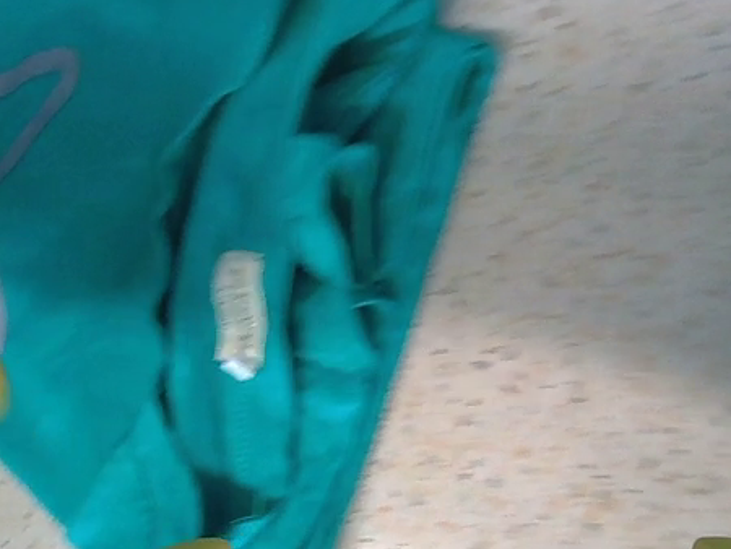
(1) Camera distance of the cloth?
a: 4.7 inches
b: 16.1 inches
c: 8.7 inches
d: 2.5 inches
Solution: c: 8.7 inches
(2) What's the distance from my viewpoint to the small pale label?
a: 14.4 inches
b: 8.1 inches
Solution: b: 8.1 inches
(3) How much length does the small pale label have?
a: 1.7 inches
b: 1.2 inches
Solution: a: 1.7 inches
